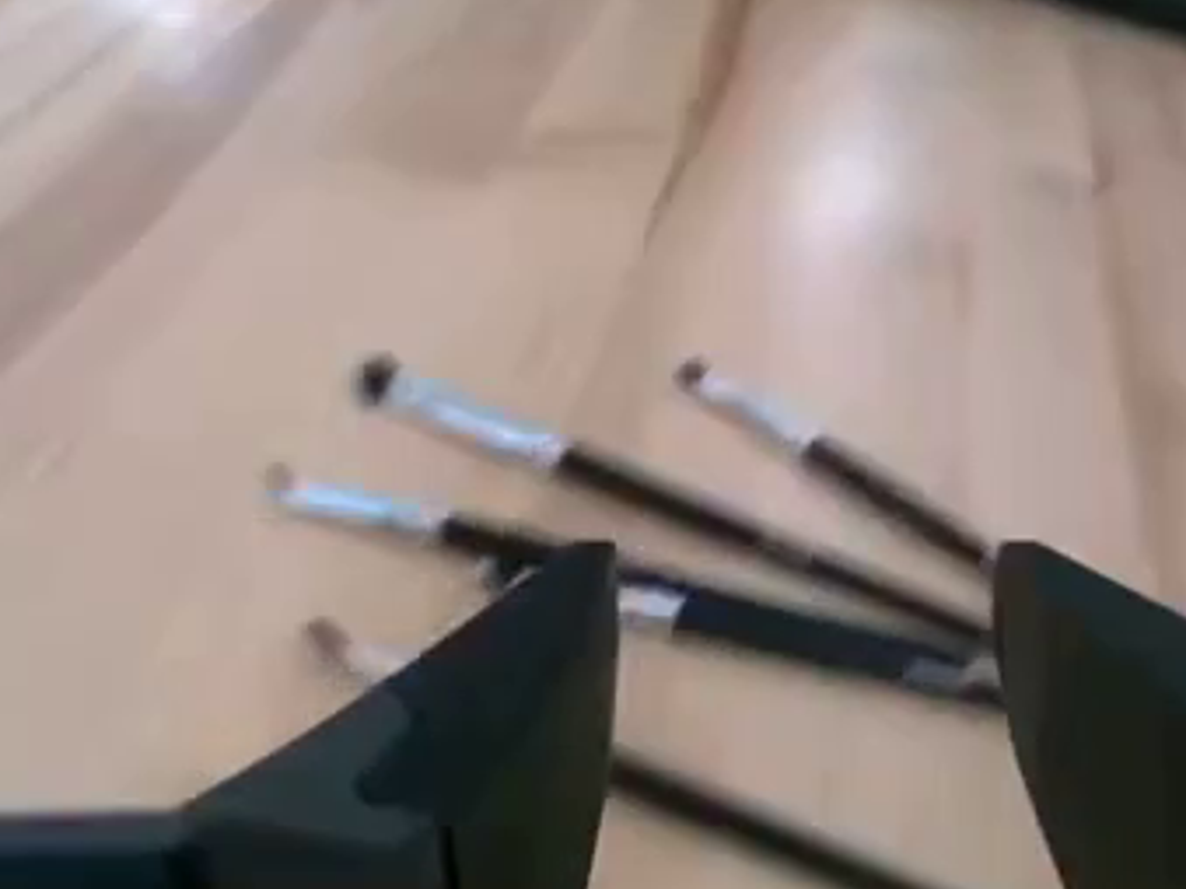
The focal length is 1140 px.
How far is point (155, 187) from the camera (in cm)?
27.4
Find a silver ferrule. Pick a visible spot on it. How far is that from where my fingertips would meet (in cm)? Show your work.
Where the fingertips would meet: at (813, 601), depth ≈ 11.0 cm
Silver ferrule: at (425, 397), depth ≈ 23.8 cm
Forward = object depth - fingertip depth = 23.8 - 11.0 = 12.8 cm
Right of the fingertips ≈ -7.0 cm
Down from the fingertips ≈ -2.0 cm
Total distance = sqrt(forward^2 + right^2 + down^2) = sqrt(12.8^2 + (-7.0)^2 + (-2.0)^2) = 14.7 cm
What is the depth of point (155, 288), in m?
0.25
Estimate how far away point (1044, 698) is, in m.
0.09
